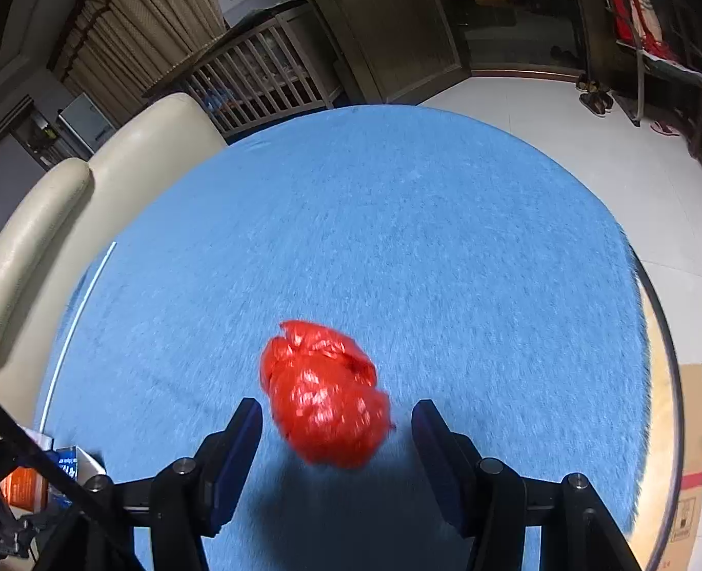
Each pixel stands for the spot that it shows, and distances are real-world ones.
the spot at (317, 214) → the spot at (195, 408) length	0.196m
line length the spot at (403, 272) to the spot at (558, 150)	1.381m
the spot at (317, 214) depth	0.284m
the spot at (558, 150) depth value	1.080m
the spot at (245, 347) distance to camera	0.223m
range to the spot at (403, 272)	0.210m
